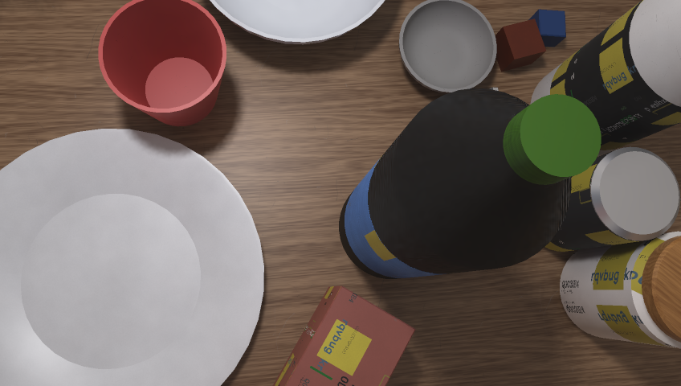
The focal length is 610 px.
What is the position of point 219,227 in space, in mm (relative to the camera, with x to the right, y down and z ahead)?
(-98, 28, 492)

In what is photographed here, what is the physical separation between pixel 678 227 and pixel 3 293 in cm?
57.2

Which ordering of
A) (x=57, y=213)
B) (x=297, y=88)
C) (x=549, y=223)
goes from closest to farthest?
1. (x=549, y=223)
2. (x=57, y=213)
3. (x=297, y=88)

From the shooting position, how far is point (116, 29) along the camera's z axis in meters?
0.44

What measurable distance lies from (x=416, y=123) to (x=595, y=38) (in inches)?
9.82

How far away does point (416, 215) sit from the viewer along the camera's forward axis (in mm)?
278

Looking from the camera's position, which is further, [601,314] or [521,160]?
[601,314]

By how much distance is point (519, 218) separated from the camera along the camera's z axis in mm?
252

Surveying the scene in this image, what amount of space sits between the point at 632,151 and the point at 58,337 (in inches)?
17.59

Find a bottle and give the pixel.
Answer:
(470, 185)

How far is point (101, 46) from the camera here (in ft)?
1.41

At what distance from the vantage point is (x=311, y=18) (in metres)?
0.54

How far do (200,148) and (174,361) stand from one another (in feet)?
0.57

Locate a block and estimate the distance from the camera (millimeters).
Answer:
[519, 45], 527 millimeters

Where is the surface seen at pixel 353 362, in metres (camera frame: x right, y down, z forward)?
(0.009, 0.113, 0.406)

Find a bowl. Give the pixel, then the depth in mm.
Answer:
(447, 45), 548 mm

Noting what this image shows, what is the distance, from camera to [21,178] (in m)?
0.48

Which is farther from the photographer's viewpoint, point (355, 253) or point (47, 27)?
point (47, 27)

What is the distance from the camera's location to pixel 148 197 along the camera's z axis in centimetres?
49.6

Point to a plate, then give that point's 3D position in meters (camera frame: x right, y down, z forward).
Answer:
(124, 264), at (-0.173, 0.057, 0.486)

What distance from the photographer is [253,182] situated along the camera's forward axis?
0.51 m
